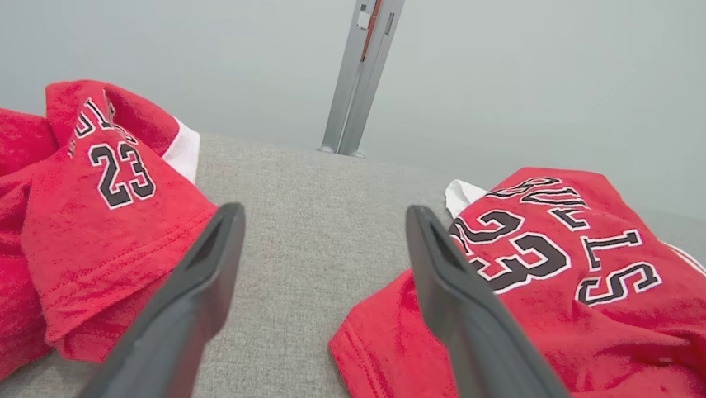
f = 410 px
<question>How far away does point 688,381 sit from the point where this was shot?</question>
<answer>0.260 m.</answer>
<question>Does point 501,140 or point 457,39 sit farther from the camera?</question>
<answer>Point 501,140.</answer>
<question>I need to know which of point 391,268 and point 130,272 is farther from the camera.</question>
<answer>Point 391,268.</answer>
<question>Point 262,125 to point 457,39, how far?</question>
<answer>0.374 m.</answer>
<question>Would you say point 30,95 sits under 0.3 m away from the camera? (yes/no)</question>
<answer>No.</answer>
